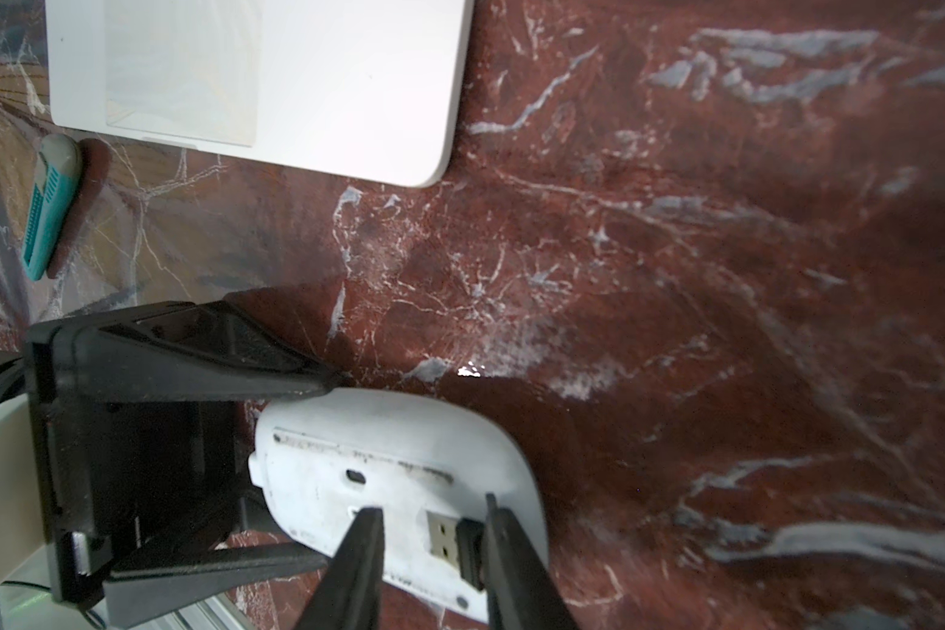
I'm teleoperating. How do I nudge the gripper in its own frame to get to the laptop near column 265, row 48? Left 6.2 centimetres; up 9.6 centimetres; forward 10.9 centimetres.
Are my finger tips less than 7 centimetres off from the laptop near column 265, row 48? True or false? False.
